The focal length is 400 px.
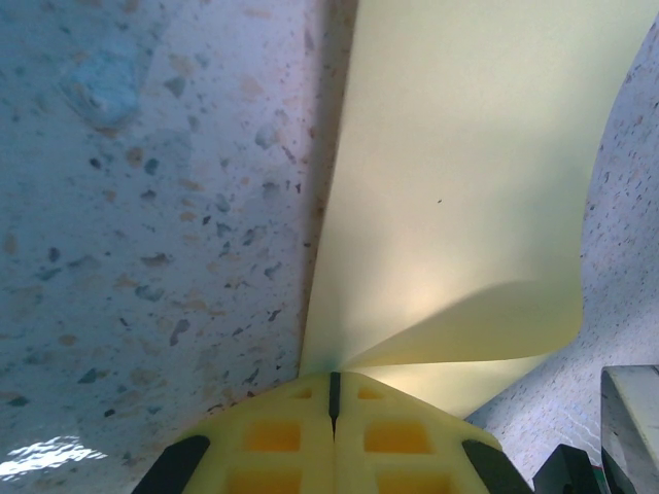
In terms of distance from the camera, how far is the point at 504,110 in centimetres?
8.7

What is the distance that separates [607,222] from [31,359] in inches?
6.82

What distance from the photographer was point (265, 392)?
0.078 metres

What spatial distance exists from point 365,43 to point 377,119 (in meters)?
0.012

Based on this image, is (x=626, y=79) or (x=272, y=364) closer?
(x=272, y=364)

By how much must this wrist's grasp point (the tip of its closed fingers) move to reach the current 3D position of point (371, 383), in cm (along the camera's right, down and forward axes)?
(0.7, -0.6, -1.1)

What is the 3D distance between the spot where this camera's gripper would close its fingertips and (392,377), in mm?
21

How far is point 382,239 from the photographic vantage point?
3.24 inches

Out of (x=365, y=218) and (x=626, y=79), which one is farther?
(x=626, y=79)

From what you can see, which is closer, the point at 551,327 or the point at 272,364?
the point at 272,364

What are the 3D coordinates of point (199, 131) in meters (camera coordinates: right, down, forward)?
(-0.017, -0.015, 0.053)

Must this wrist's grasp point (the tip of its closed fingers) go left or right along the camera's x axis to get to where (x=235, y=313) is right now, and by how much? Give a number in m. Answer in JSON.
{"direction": "left", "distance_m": 0.018}

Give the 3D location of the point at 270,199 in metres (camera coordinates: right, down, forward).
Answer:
(-0.009, -0.008, 0.064)

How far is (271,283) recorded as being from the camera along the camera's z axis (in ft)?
0.234

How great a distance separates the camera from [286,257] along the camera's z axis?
0.232 feet

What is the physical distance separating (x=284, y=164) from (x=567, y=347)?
0.184 meters

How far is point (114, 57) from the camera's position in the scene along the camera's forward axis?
0.045 meters

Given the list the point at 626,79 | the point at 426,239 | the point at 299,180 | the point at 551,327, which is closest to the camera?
the point at 299,180

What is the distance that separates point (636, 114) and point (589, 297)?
3.28 inches

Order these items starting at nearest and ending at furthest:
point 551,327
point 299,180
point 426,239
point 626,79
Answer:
point 299,180 < point 426,239 < point 626,79 < point 551,327

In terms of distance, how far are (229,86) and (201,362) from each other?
46 millimetres

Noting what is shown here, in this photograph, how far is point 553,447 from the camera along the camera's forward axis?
26.9 cm

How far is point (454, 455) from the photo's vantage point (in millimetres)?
59

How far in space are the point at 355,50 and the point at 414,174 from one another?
0.090 feet

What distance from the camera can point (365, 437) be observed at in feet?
0.219

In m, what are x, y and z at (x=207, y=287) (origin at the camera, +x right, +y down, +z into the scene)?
(-0.020, 0.007, 0.064)

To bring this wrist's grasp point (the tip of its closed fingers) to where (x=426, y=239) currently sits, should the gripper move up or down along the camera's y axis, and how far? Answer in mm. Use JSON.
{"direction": "up", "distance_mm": 36}
